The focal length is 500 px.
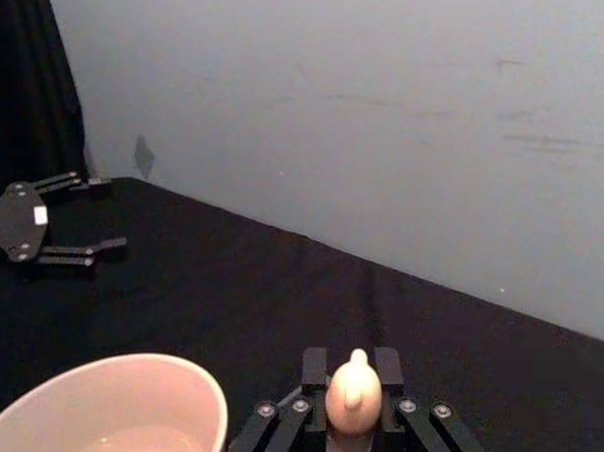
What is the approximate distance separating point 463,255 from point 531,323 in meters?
0.088

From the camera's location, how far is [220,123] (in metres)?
0.669

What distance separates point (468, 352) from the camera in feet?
1.315

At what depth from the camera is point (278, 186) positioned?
633 mm

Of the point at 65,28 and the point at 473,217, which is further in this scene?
the point at 65,28

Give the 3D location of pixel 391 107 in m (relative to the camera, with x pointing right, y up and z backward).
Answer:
(0.086, 0.114, -0.472)

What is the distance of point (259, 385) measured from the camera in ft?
1.275

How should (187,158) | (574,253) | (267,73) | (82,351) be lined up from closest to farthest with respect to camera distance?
(574,253) < (82,351) < (267,73) < (187,158)

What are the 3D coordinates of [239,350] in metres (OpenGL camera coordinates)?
(-0.053, -0.106, -0.431)

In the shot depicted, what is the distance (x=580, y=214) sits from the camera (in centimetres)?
38.3

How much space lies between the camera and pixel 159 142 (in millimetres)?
798

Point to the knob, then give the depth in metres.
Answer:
(354, 393), 0.137 metres

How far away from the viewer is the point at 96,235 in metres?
0.682

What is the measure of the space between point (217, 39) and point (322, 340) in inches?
15.49

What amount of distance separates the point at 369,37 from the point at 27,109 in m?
0.723

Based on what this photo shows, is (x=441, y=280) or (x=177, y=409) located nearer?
(x=177, y=409)

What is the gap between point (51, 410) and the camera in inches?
11.97

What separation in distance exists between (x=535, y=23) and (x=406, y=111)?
138 mm
